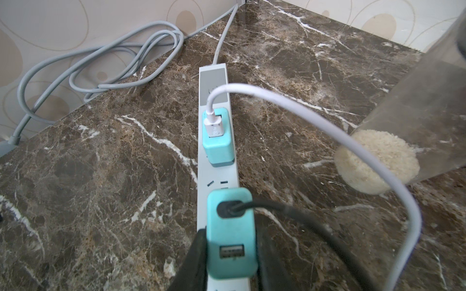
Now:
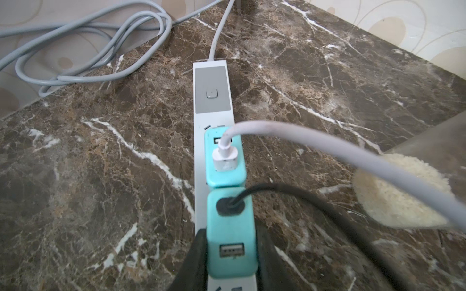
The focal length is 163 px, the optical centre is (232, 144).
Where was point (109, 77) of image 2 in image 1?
[135, 83]
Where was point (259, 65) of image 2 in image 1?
[256, 66]
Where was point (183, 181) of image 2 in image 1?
[191, 159]
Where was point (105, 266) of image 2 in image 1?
[133, 220]
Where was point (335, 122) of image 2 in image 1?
[321, 109]
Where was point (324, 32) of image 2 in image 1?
[316, 33]
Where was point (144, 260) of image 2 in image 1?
[161, 216]
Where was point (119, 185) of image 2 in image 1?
[142, 163]
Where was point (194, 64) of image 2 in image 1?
[200, 68]
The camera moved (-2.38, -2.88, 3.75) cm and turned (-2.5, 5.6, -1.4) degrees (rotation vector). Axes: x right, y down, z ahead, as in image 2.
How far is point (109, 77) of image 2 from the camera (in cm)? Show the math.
Same point in image 1: (135, 83)
Lens distortion: small
Corrected for the turn = (135, 83) rotated by (2.5, -5.6, 1.4) degrees = (112, 68)
Disparity in y = 68 - 77 = -9 px, too small to triangulate
Estimated depth: about 22.2 cm
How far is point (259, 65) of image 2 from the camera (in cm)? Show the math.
Same point in image 1: (256, 66)
Lens distortion: small, but non-square pixels can throw off triangulation
Estimated depth: about 25.1 cm
